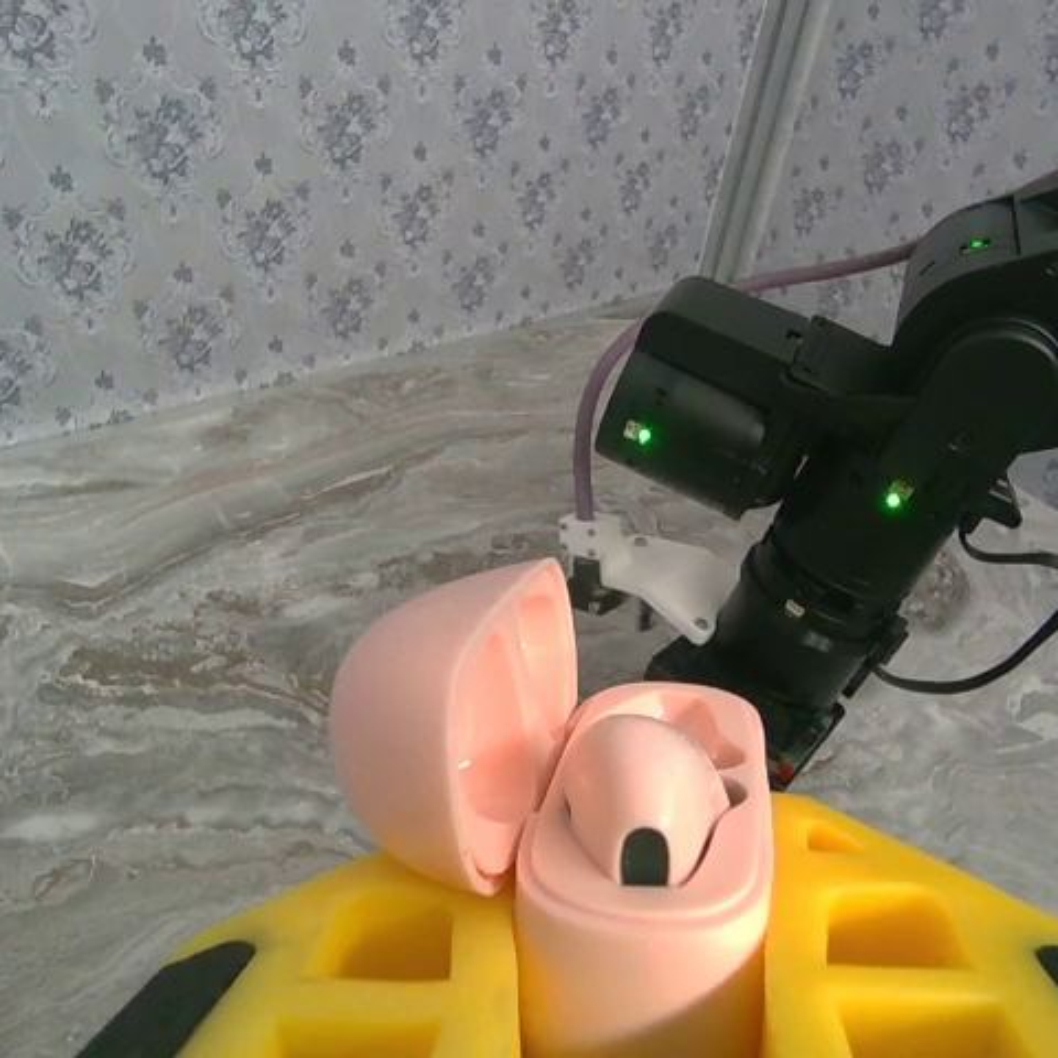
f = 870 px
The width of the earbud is 0.013 m.
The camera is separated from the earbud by 0.066 m.
